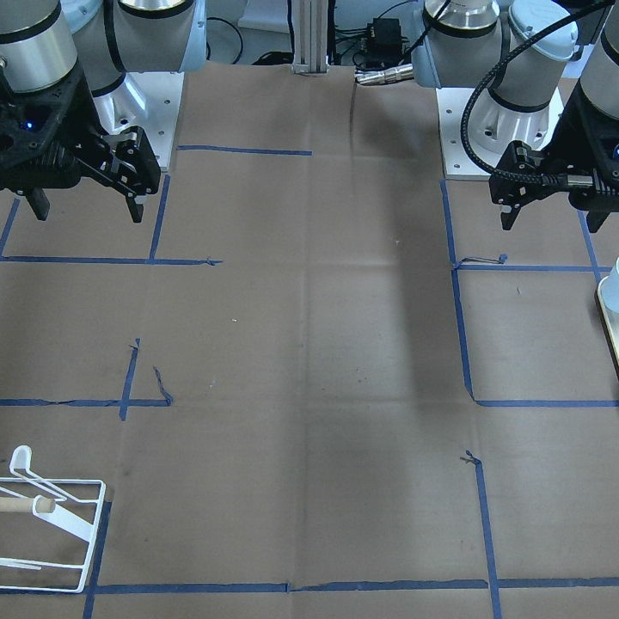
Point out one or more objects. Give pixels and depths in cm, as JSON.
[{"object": "aluminium frame post", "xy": [310, 16], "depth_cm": 108.7}]
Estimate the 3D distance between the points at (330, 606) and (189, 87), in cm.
95.0
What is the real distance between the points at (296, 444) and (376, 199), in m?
0.455
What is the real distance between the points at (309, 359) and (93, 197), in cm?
47.5
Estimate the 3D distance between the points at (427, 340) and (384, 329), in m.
0.067
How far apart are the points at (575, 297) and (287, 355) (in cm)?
47.1
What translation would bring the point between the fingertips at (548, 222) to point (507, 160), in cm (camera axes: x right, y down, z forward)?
-6.3, -4.6, -7.5
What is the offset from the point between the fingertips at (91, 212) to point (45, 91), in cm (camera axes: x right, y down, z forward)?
3.4, -6.4, -15.6
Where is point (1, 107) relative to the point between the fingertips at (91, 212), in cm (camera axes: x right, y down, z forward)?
0.8, -4.7, -16.8
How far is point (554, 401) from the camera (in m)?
0.875
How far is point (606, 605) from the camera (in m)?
0.742
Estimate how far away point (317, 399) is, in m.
0.859
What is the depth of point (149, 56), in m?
0.939
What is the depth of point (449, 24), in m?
0.894
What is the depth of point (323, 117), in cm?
114.2
